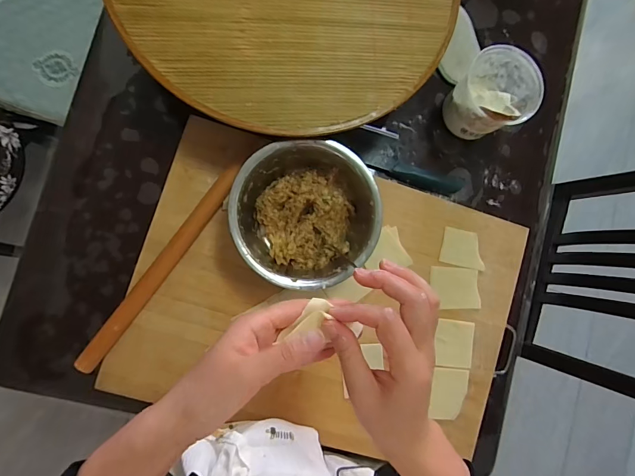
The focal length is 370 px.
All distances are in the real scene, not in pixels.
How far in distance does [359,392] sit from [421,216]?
1.244 ft

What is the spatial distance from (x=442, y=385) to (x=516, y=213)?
31.9 centimetres

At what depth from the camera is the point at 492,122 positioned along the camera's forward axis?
1.737 feet

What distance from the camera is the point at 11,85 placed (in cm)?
83.4

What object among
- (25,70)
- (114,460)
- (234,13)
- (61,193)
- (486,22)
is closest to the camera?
(114,460)

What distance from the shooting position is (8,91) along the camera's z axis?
832 mm

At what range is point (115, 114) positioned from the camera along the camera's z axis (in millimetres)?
556

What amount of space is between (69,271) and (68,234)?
0.175ft

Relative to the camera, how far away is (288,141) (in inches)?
18.42

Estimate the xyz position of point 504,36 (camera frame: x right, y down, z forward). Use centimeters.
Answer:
(34.1, -36.7, 66.9)

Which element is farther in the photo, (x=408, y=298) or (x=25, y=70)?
(x=25, y=70)

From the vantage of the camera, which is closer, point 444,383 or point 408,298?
point 408,298

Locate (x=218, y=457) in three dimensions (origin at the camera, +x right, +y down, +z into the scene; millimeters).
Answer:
(-107, 238, 397)

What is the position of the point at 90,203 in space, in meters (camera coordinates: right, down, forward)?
(-0.335, -0.051, 0.543)

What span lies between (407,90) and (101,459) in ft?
1.616

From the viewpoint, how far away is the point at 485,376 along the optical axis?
0.591 meters

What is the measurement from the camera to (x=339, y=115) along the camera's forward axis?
46.6 centimetres

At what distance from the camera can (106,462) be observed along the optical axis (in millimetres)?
238

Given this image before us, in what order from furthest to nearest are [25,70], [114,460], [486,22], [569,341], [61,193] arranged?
[569,341] → [25,70] → [486,22] → [61,193] → [114,460]

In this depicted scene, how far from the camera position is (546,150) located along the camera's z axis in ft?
2.144

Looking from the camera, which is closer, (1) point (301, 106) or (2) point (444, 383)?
(1) point (301, 106)

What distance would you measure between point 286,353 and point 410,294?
0.313 ft

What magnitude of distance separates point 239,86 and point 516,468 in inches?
78.33
